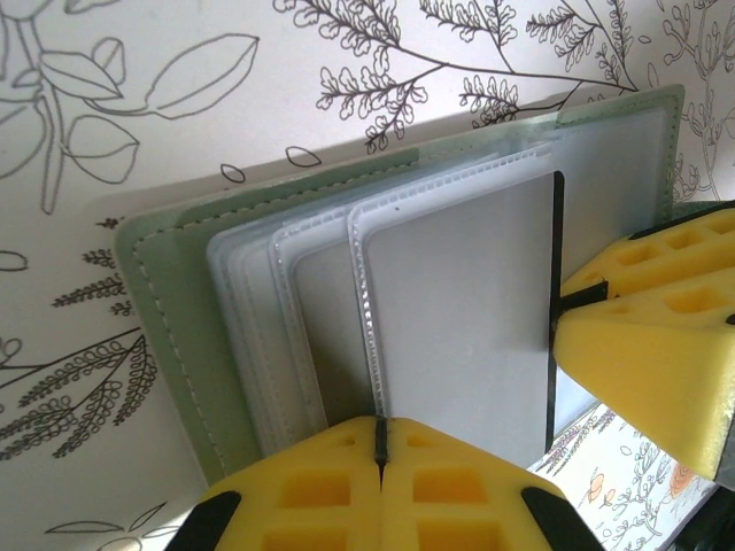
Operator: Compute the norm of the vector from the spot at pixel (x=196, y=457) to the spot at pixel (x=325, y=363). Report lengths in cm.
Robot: 3.0
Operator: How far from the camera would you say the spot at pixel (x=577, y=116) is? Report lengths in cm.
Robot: 11.8
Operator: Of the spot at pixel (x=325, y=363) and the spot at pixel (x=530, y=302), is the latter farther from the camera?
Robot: Yes
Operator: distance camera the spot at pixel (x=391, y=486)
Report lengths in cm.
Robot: 6.4
